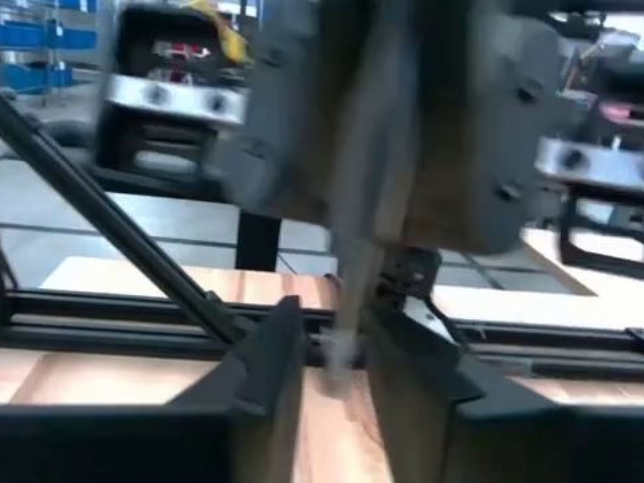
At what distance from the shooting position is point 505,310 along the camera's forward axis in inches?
22.55

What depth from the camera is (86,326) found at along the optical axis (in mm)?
380

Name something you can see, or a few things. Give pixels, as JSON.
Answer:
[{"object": "shaft", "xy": [342, 329]}]

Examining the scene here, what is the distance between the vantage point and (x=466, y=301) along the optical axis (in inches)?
22.82

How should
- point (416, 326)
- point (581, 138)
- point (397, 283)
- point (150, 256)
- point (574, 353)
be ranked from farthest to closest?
point (574, 353), point (397, 283), point (150, 256), point (581, 138), point (416, 326)

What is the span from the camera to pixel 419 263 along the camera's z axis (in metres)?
0.378

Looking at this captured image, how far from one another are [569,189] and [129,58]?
0.142 m

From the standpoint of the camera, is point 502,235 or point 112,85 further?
point 112,85

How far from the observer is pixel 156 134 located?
139 millimetres

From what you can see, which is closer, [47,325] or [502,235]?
[502,235]

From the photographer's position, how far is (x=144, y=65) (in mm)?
138

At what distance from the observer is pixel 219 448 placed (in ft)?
0.120

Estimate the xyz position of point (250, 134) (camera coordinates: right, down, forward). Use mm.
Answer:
(-18, -26, 105)

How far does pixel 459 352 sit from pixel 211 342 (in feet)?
1.135

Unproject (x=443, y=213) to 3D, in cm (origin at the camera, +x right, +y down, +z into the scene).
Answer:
(2.6, -0.6, 9.6)

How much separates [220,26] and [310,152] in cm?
7.1

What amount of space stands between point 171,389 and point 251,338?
1.020 ft

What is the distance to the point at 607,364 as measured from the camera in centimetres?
46.3
